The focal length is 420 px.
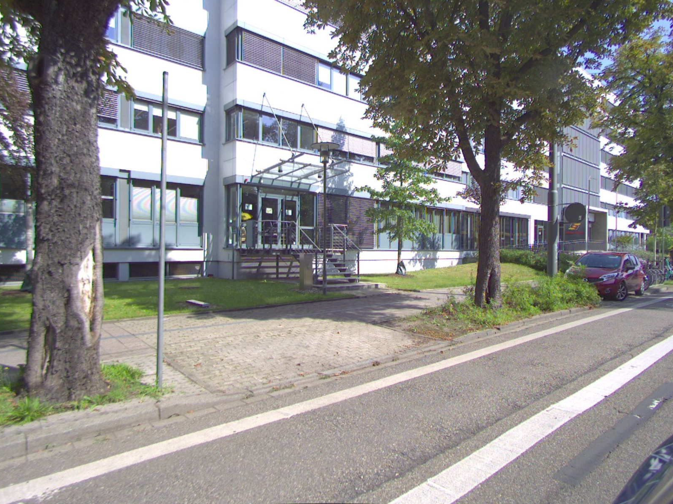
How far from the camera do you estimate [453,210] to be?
27060 mm

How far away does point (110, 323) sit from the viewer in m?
7.78

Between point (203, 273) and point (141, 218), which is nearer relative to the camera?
point (141, 218)

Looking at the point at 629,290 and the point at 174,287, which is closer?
the point at 174,287

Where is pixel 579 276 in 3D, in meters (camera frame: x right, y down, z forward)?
(7.23, 0.69, 12.56)

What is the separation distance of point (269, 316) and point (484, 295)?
4.92 metres

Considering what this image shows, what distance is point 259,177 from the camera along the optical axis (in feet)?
56.9

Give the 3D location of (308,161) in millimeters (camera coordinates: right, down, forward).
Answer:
(-1302, -3995, 19045)

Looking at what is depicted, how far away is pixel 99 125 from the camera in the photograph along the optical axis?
13.8 ft

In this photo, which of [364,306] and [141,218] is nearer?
[364,306]

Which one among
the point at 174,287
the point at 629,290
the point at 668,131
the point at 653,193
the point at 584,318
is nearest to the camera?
the point at 584,318

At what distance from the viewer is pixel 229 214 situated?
17.6 metres

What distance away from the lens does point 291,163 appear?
18.4 metres

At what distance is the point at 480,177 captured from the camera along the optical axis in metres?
9.68

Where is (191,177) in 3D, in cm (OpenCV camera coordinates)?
(-604, -299, 1720)

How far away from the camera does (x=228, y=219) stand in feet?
58.0

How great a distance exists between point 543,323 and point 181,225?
45.4ft

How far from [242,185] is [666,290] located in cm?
1754

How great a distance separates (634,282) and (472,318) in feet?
28.9

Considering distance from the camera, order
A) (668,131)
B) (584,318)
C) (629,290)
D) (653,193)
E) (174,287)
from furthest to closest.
(668,131) > (653,193) > (629,290) > (174,287) > (584,318)

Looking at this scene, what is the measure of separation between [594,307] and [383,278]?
7.66 m

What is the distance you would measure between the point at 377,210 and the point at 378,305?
895cm

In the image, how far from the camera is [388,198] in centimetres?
1891
